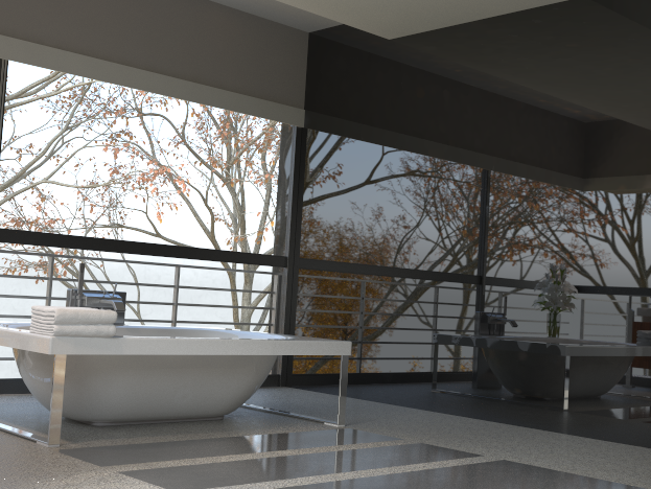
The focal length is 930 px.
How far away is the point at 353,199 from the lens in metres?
7.32

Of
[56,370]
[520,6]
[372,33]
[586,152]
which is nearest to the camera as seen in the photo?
[56,370]

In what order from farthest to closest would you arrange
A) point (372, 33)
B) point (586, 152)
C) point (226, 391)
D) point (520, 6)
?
point (372, 33)
point (520, 6)
point (586, 152)
point (226, 391)

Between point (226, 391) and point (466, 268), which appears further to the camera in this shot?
point (466, 268)

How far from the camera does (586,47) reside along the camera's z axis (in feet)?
19.4

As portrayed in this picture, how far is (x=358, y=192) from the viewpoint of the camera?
728 cm

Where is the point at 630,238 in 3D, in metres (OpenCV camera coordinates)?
(1.83, -0.03, 5.58)

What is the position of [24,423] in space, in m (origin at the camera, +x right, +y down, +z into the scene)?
(-1.58, 0.94, 4.87)

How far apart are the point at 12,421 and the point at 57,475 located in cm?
145

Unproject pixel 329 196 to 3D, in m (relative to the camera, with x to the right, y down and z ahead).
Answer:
(0.03, -0.39, 7.52)

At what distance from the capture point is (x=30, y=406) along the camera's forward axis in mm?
5537

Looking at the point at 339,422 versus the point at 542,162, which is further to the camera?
the point at 542,162

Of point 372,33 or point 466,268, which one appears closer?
point 466,268

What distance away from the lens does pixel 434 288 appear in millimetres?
6650

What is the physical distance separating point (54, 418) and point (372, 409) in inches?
109

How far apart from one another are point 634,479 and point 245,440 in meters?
1.91

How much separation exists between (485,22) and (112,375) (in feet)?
11.9

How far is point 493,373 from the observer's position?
622 centimetres

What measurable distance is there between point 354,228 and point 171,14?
2144mm

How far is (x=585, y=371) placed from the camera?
5725 millimetres

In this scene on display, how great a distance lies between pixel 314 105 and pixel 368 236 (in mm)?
1323

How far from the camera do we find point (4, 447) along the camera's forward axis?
4145 millimetres

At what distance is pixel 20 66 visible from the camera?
785 cm
